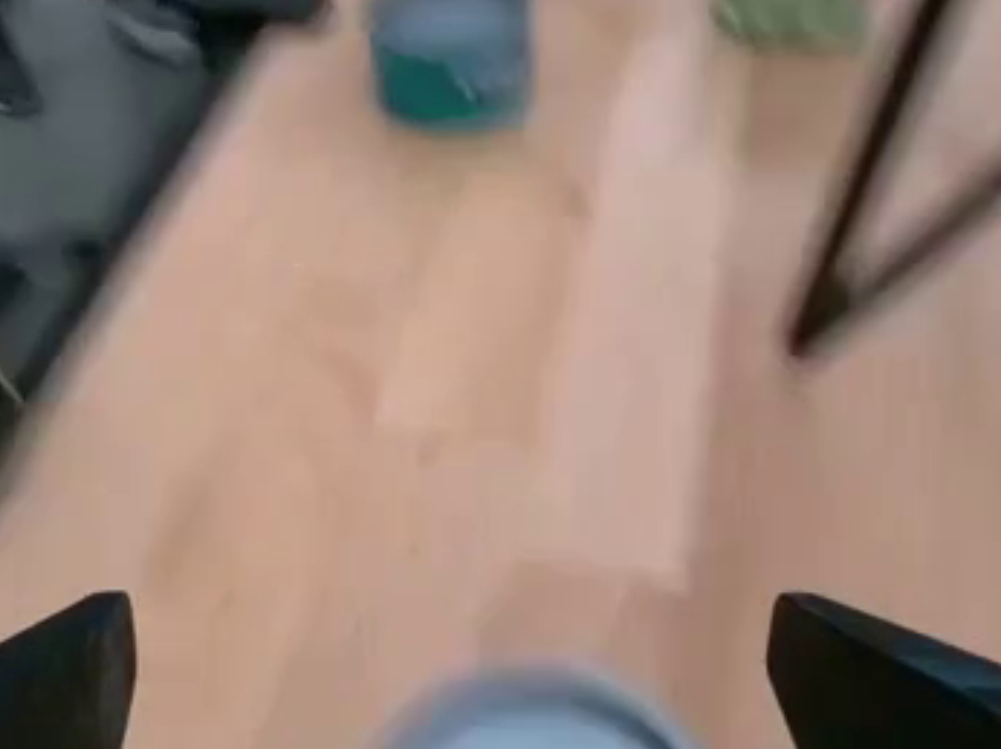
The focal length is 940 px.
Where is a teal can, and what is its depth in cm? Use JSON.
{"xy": [452, 13], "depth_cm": 34.3}
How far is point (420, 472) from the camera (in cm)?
26.1
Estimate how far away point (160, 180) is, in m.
0.352
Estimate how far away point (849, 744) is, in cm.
9.2
